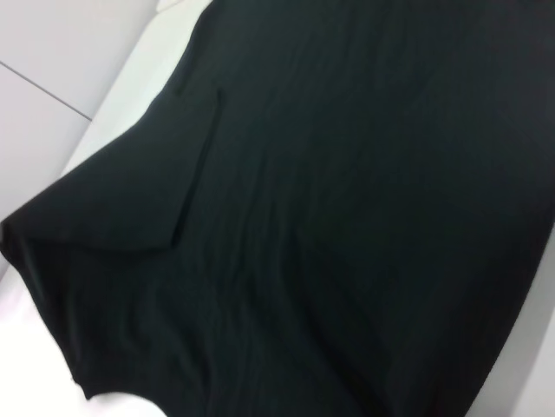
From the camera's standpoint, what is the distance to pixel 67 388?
1.532ft

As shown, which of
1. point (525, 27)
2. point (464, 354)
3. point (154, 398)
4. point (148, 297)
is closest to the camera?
point (464, 354)

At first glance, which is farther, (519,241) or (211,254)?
(211,254)

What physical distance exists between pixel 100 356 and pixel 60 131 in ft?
1.637

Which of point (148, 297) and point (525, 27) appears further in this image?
point (148, 297)

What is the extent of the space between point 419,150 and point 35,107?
68.5 cm

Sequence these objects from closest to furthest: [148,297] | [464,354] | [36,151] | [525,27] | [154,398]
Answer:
1. [464,354]
2. [525,27]
3. [154,398]
4. [148,297]
5. [36,151]

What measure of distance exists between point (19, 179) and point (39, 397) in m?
0.409

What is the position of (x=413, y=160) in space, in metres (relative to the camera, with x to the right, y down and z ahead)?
(0.075, -0.029, 0.301)

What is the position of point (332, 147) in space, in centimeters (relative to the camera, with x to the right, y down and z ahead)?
(3.4, -4.3, 35.8)

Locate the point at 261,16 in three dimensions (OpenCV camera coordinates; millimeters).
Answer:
(-22, -199, 543)

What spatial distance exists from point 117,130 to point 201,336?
0.450 m

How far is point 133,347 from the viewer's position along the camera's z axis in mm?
412

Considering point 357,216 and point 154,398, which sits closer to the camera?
point 357,216

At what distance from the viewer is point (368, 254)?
0.955ft

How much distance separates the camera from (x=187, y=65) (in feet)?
2.022

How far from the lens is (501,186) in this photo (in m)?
0.257

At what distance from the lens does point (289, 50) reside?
46.5cm

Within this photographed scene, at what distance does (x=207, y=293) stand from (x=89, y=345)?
14.3cm

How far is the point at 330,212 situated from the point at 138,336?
0.634ft

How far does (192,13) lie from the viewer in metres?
0.723

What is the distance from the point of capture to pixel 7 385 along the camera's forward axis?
57.0 cm

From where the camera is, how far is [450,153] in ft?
0.936
